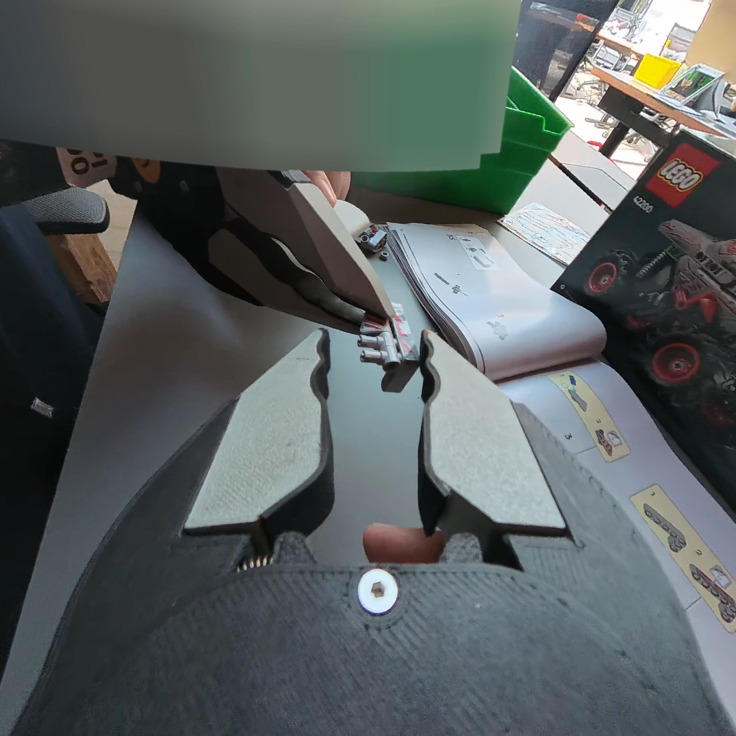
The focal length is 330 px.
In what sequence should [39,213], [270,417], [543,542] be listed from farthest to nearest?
[39,213] → [270,417] → [543,542]

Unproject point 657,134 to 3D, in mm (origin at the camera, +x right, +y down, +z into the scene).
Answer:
(1408, -1131, 1558)

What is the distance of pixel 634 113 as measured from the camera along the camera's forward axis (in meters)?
1.636

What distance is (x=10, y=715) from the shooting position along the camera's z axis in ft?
0.367

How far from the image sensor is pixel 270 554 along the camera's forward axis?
0.219 ft

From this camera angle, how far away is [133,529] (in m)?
0.063

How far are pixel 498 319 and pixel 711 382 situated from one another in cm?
14.1

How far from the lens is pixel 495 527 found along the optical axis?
62 mm

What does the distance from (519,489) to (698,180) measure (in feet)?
0.881

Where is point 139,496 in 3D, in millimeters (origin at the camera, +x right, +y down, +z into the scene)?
(-46, 26, 69)

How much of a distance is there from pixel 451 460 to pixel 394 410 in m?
0.133

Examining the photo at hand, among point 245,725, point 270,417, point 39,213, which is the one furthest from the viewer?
point 39,213

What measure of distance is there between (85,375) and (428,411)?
0.266 meters

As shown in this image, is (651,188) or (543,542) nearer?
(543,542)

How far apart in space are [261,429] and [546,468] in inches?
2.70

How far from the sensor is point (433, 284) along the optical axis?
28.1cm

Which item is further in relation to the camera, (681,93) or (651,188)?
(681,93)

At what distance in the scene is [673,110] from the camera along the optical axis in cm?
139.1

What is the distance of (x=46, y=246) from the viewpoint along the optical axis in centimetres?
24.8

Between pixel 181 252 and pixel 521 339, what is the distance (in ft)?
0.740

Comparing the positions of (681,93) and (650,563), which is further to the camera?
(681,93)

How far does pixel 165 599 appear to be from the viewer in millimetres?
53

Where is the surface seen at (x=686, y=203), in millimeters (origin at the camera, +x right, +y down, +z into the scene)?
(212, -109, 213)
